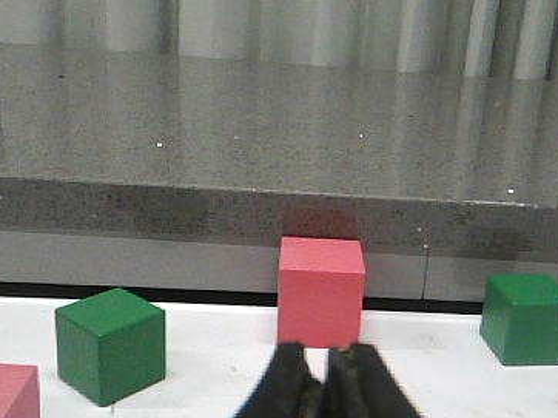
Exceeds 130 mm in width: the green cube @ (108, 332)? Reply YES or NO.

NO

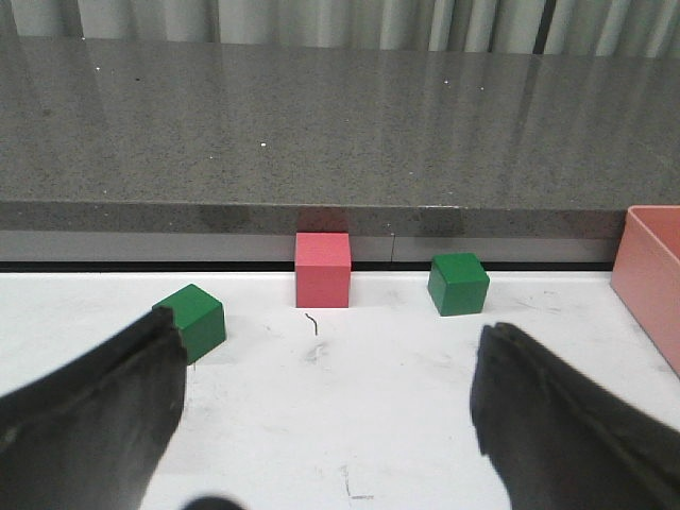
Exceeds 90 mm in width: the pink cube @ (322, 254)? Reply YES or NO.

NO

